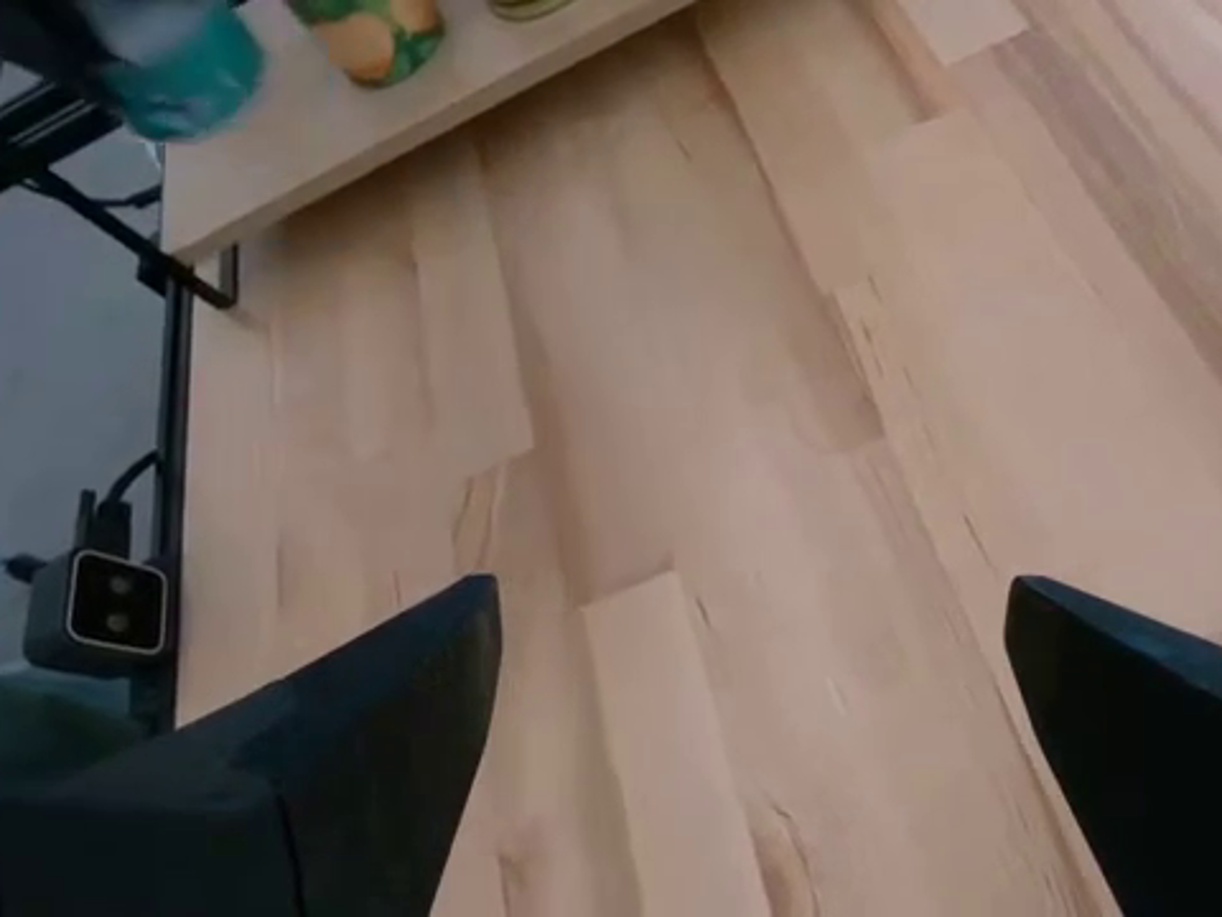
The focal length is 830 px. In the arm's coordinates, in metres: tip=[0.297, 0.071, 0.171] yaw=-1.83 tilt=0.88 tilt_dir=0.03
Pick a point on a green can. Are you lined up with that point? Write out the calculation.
Green can: pixel (380, 36)
Going straight down, the gripper lands at: (911, 769)
Error right in the image: about -0.213 m
Error up in the image: about 0.350 m
Image right, in the arm's axes = (cos(yaw), sin(yaw)) = (cos(-1.83), sin(-1.83)) = (-0.256, -0.967)
Image up, in the arm's axes = (-sin(yaw), cos(yaw)) = (0.967, -0.256)
Move = error right * image right + error up * image up = -0.213 * (-0.256, -0.967) + 0.350 * (0.967, -0.256) = (0.393, 0.116) m
New position = tip + move = (0.297, 0.071) + (0.393, 0.116) = (0.690, 0.187) m
Distance to move = sqrt(0.393^2 + 0.116^2) = 0.410 m
Lined up (within 0.02 m)? 0.410 >= 0.02, so no
